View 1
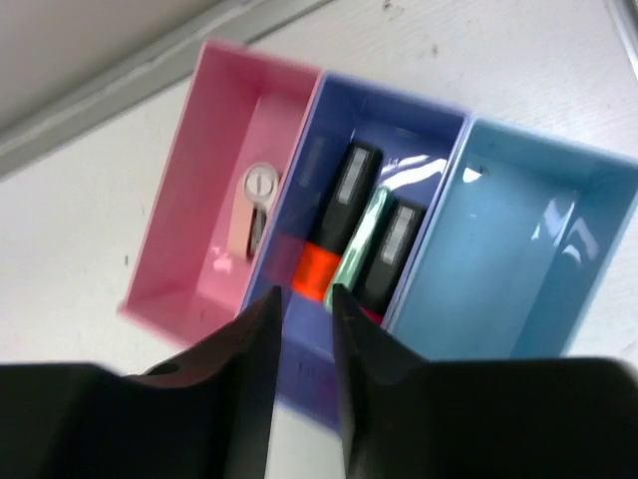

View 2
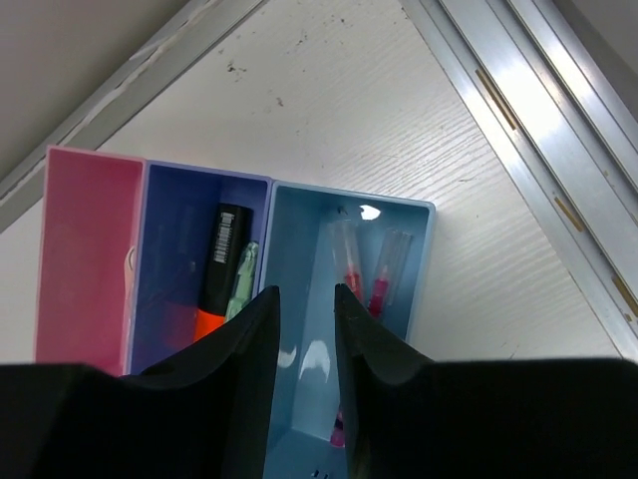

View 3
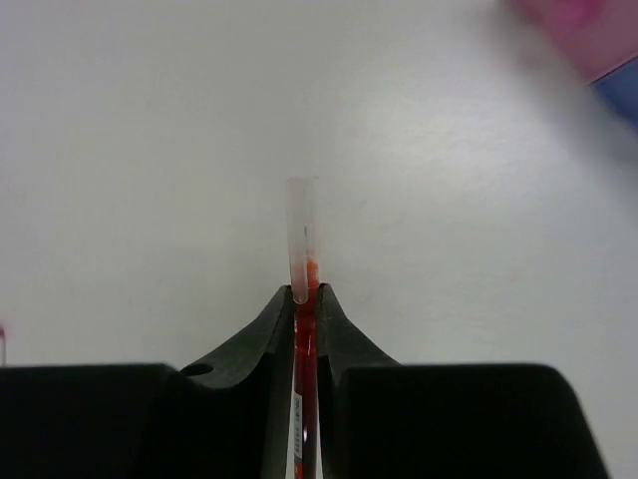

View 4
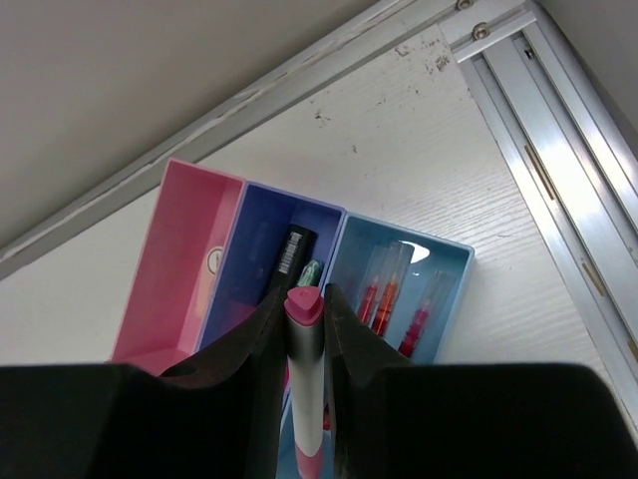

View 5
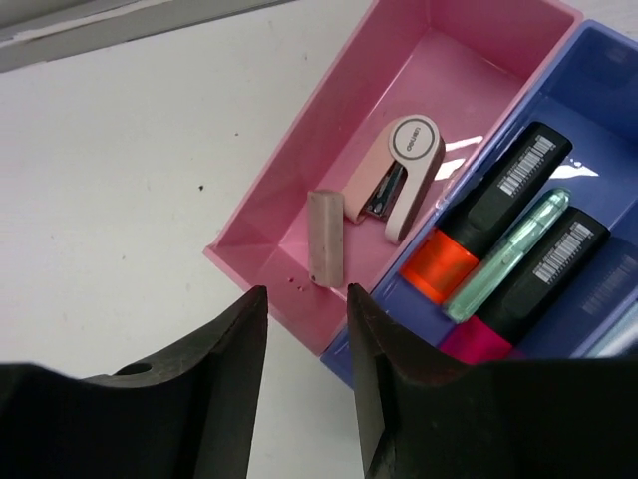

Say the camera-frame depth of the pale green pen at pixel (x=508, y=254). About 18.9cm.
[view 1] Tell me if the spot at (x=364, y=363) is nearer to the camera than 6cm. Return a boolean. False
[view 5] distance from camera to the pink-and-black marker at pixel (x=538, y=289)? About 19.2cm.
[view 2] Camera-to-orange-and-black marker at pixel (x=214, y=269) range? About 25.7cm.
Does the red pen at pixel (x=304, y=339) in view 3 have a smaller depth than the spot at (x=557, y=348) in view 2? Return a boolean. True
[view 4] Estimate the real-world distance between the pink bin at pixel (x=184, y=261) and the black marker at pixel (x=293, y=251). About 10.0cm.
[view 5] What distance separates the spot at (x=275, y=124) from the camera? About 25.7cm.
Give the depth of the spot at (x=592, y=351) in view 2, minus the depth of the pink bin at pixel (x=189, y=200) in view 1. -4.3cm.
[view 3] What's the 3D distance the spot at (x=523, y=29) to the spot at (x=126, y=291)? About 30.0cm.
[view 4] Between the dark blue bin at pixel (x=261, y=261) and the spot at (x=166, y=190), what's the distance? About 8.8cm.
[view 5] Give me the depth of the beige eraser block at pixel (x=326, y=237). About 22.0cm.
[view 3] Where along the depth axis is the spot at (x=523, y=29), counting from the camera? About 22.4cm.
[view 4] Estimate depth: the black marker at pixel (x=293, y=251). About 30.2cm.
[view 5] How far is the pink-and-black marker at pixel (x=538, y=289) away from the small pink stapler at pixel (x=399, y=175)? About 9.0cm.
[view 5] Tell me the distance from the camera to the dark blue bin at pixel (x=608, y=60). About 14.8cm.
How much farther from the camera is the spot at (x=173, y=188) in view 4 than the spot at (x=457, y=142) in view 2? 7.3cm.
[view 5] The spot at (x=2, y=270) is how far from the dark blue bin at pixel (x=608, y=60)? About 44.2cm.
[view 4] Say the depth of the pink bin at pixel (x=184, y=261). About 33.3cm.
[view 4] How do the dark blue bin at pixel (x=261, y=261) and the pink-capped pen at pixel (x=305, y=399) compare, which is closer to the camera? The pink-capped pen.
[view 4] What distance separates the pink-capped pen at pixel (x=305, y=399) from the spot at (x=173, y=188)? About 21.1cm.
